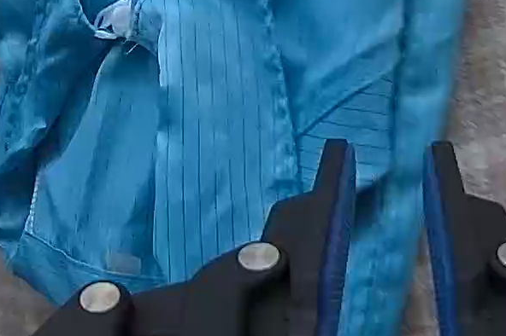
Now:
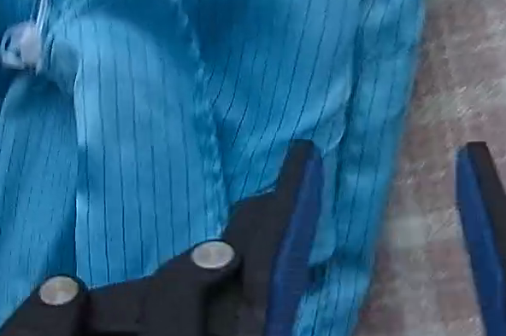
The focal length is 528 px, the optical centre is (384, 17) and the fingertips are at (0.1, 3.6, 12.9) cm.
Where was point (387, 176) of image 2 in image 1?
[445, 93]
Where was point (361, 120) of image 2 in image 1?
[415, 46]
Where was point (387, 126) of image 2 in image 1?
[440, 48]
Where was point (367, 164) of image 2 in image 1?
[423, 85]
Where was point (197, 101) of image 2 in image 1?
[267, 46]
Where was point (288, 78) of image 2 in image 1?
[346, 13]
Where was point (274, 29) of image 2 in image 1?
out of view
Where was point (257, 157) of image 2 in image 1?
[319, 85]
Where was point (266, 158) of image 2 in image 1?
[327, 84]
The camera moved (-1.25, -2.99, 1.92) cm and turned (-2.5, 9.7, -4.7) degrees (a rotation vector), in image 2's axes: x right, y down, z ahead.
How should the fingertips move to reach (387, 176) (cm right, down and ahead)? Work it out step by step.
Match in image 1: (445, 93)
Lens distortion: small
Corrected for the turn = (445, 93) rotated by (2.5, -9.7, 4.7) degrees = (350, 70)
Shift in y = 70 - 176 = -106 px
Pixels from centre = 70 - 17 = 53 px
Depth = (focal length · move down - pixels from centre · move ahead) / shift = (528 · (-2.99) - 53 · 1.92) / (-106) = (-1578.72 - 101.76) / (-106) = -1680.48 / (-106) = 15.9 cm
Right of the camera = (x - centre x) · depth / focal length = (387 - 384) · 15.9 / 528 = 0.1 cm
Down from the camera = (y - centre y) · depth / focal length = (176 - 17) · 15.9 / 528 = 4.8 cm
Offset = (right, down, depth) - fingertips = (0.1, 4.8, 15.9) - (0.1, 3.6, 12.9) = (0.0, 1.2, 3.0) cm
Is that point where the fingertips would close? no
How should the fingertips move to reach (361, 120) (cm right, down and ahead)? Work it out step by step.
Match in image 1: (415, 46)
Lens distortion: small
Corrected for the turn = (415, 46) rotated by (2.5, -9.7, 4.7) degrees = (324, 22)
Shift in y = 22 - 120 = -98 px
Pixels from centre = 22 - 17 = 5 px
Depth = (focal length · move down - pixels from centre · move ahead) / shift = (528 · (-2.99) - 5 · 1.92) / (-98) = (-1578.72 - 9.6) / (-98) = -1588.32 / (-98) = 16.2 cm
Right of the camera = (x - centre x) · depth / focal length = (361 - 384) · 16.2 / 528 = -0.7 cm
Down from the camera = (y - centre y) · depth / focal length = (120 - 17) · 16.2 / 528 = 3.2 cm
Offset = (right, down, depth) - fingertips = (-0.7, 3.2, 16.2) - (0.1, 3.6, 12.9) = (-0.8, -0.4, 3.3) cm
Is that point where the fingertips would close? no
